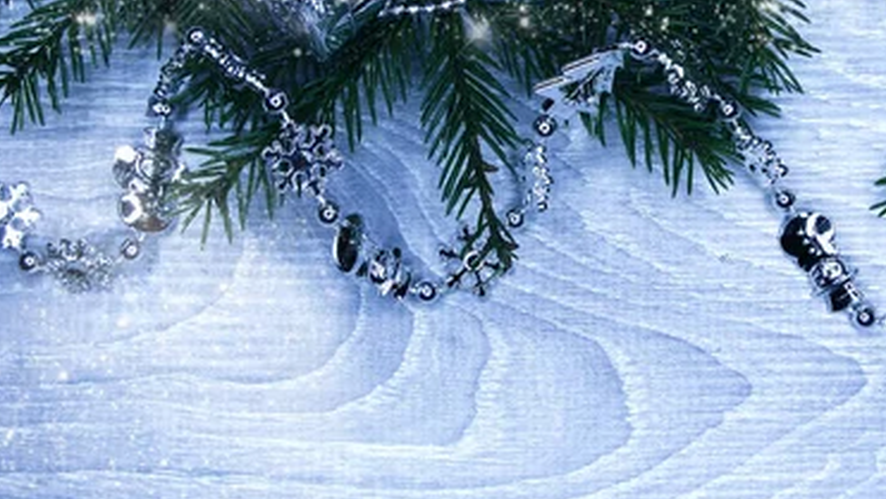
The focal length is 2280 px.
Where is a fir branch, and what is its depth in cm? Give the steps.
Location: (466, 127)
Edges: (443, 20), (505, 263)
Apparent span = √((505 − 443)² + (263 − 20)²) = 251 px
Physical span ≈ 6.3 cm
Distance from the camera = focal length × physical span ÷ apparent span = 2280 × 6.3 ÷ 251 = 57.2 cm
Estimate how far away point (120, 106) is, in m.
0.588
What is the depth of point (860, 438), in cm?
59.0
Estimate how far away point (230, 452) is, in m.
0.579
